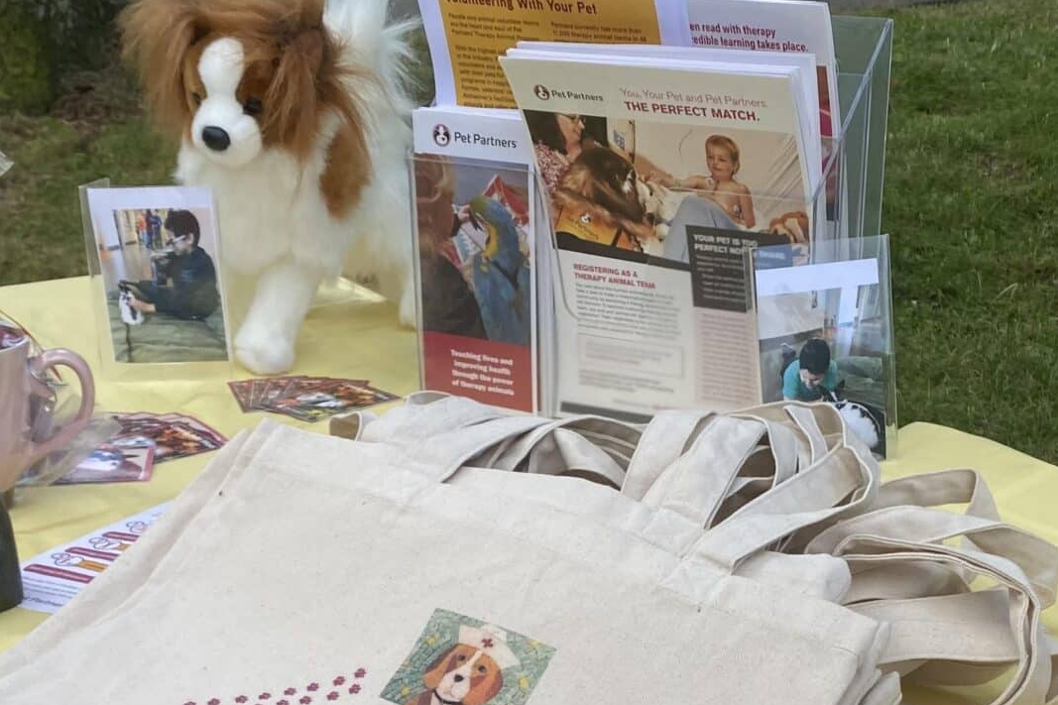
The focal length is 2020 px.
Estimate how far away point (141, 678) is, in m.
1.079
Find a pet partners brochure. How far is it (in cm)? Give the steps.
Location: (663, 219)
Opposite edges: (643, 414), (681, 57)
Size in the image = √((681 - 643)² + (414 - 57)²) = 359 px
Actual size ≈ 25.0 cm
Distance from the camera = focal length · actual size / size in the image = 2020 · 25.0 / 359 = 140.7 cm
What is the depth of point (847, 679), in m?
0.992
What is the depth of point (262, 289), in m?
1.641
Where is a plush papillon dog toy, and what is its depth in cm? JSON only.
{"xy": [290, 138], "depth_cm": 156.2}
